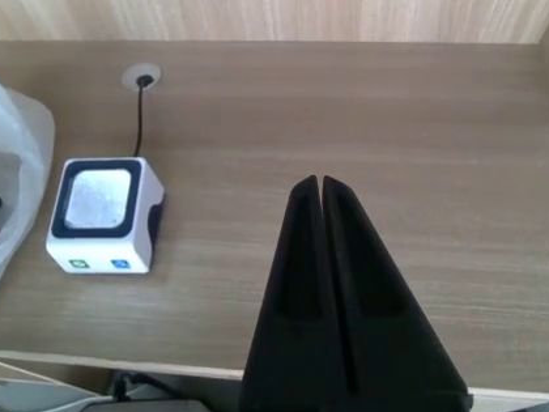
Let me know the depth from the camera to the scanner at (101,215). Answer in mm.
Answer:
426 mm
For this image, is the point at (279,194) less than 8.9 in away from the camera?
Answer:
no
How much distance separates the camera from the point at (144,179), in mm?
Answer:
447 mm
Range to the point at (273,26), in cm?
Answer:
59.5 cm
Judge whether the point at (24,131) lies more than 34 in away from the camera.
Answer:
no
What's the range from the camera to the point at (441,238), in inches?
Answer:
17.4 in
